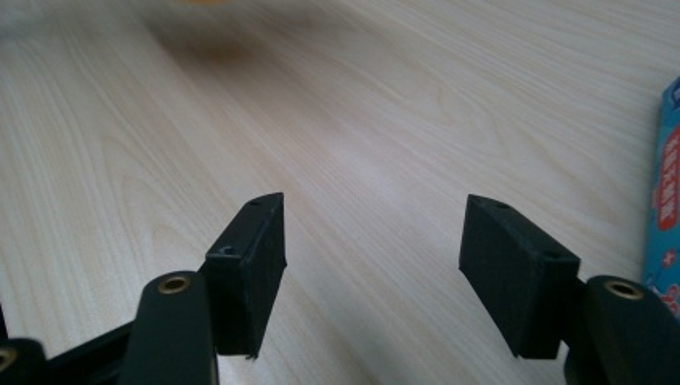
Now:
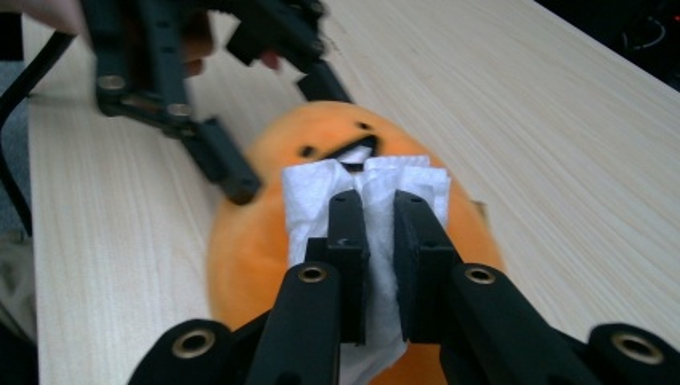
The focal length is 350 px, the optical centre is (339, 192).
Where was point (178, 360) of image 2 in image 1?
on the gripper
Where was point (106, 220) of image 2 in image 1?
[36, 131]
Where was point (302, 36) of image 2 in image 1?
moved
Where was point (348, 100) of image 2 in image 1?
moved
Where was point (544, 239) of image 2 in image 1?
[467, 55]
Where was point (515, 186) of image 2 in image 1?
[434, 23]
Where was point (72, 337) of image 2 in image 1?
[14, 218]
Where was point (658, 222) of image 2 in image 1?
[581, 19]
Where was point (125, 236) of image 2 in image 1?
[56, 139]
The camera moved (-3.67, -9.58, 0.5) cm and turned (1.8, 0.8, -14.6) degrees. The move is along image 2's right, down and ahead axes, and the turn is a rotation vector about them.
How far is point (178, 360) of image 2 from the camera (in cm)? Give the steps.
Match in image 1: it moves with the camera, so can't triangulate
Depth ~ 5.2 cm
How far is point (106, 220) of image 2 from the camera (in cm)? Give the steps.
Match in image 1: (36, 131)
Lens distortion: small
Without the rotation = (36, 131) rotated by (-1.8, -0.8, 14.6) degrees = (54, 66)
Shift in y = 66 - 220 = -154 px
Pixels from centre = 66 - 192 = -126 px
Depth = (focal length * move down - pixels from centre * move ahead) / shift = (350 * (-9.58) - (-126) * 0.5) / (-154) = (-3353 - (-63)) / (-154) = -3290 / (-154) = 21.4 cm
